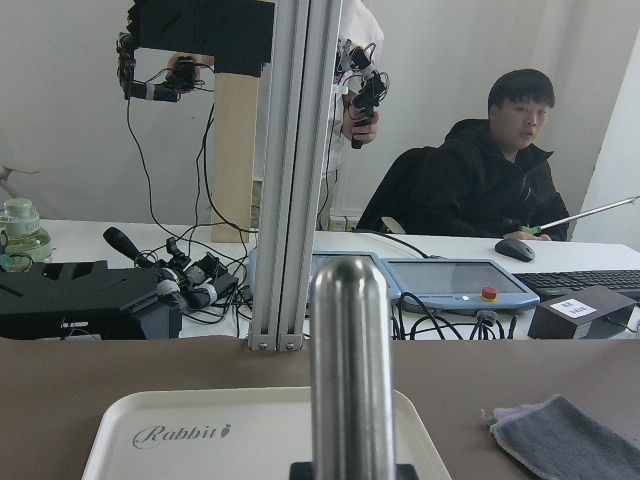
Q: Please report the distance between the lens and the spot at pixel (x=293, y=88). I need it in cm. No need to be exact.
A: 46
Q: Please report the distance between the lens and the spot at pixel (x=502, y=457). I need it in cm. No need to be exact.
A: 46
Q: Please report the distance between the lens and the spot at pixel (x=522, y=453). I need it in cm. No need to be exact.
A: 45
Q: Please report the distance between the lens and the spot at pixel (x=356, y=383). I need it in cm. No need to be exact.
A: 10
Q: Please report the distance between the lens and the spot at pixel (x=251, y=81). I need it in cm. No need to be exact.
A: 103
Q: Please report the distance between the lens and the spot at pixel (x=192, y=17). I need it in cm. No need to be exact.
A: 95
